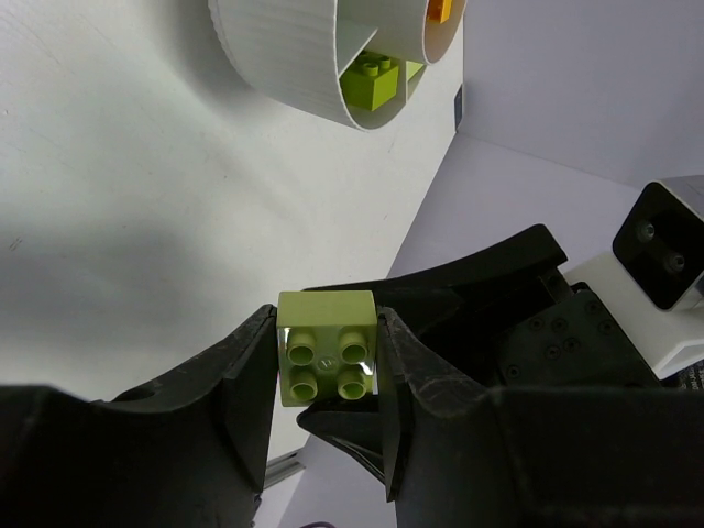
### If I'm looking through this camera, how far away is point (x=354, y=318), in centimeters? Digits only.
13.5

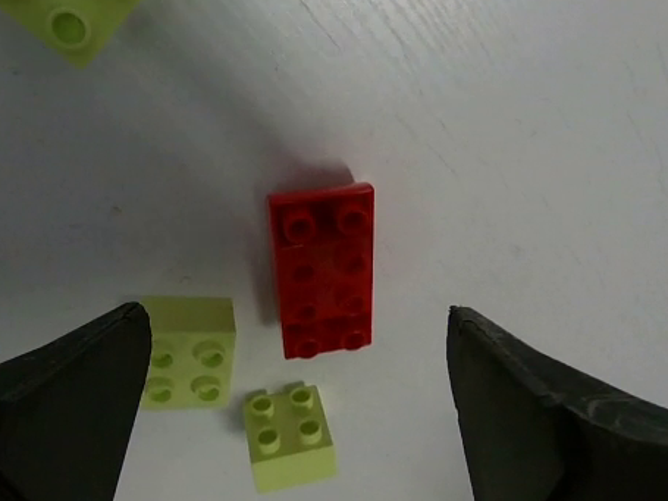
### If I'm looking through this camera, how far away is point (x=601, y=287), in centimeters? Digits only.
24.6

